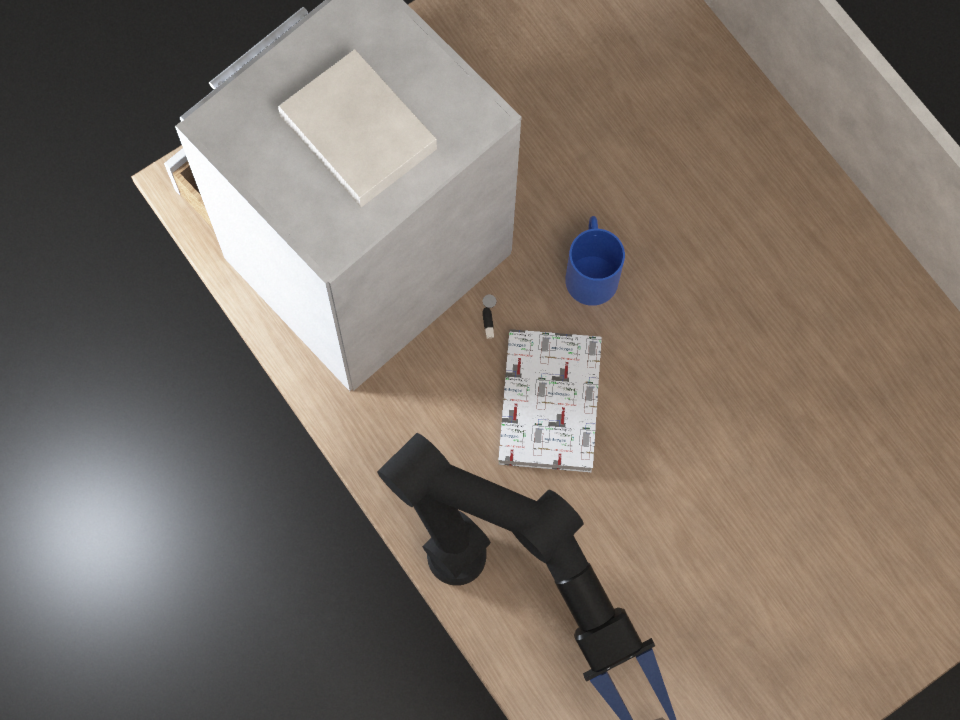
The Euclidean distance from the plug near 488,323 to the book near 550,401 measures 0.16 m.
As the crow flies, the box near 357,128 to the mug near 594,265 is 0.61 m.
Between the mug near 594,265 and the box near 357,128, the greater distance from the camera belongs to the mug.
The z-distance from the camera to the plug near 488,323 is 2.67 m.
